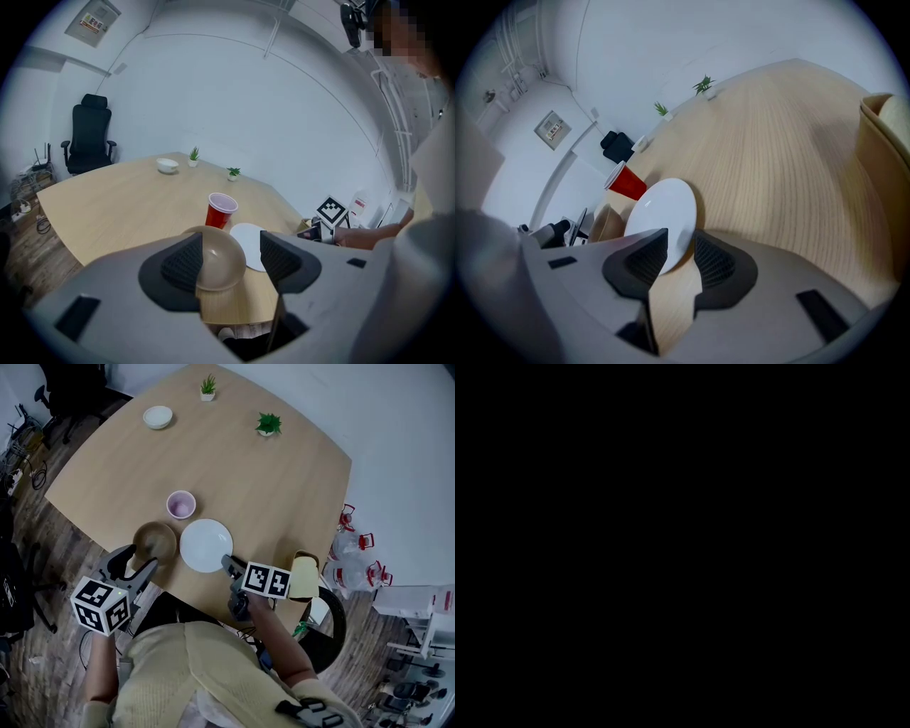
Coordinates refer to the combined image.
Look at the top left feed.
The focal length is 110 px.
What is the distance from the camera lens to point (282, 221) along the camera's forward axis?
44.2cm

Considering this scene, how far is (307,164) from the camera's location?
1079 mm

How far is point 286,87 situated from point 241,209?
1287 mm

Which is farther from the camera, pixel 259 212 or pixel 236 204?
pixel 259 212

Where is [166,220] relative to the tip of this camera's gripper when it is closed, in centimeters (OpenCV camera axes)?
(-16.2, 4.2, 11.8)

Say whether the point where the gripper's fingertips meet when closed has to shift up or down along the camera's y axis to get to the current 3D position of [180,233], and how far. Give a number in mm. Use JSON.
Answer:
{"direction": "down", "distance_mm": 65}

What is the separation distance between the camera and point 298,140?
1003mm

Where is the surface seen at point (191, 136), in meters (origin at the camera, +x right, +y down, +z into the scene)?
(-0.384, -0.432, 0.981)

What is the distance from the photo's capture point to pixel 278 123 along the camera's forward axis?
37.48 inches

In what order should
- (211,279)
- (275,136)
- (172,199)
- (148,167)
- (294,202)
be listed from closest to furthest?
(211,279)
(172,199)
(148,167)
(275,136)
(294,202)

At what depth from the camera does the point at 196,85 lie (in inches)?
32.60

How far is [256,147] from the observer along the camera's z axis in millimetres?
1022

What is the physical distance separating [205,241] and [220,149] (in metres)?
0.926

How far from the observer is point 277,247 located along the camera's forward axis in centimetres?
6.2

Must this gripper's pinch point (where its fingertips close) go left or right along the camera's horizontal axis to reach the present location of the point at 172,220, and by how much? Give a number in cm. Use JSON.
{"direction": "left", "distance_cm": 14.8}

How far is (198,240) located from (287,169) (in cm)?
122.1

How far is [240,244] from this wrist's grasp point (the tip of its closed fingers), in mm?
173

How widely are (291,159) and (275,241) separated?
1.213 m

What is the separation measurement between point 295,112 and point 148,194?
1.363 meters

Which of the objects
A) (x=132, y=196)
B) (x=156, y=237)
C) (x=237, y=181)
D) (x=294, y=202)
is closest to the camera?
(x=156, y=237)

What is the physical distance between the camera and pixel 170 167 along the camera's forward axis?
0.428m

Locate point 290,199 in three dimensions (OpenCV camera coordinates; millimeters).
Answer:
(740, 232, 1198)

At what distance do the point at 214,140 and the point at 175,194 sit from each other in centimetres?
78.5

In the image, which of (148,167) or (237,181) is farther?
(237,181)

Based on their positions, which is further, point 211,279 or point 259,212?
point 259,212

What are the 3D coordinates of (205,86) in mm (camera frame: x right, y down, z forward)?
(-235, -915, 838)

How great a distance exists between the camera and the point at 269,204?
22.67 inches
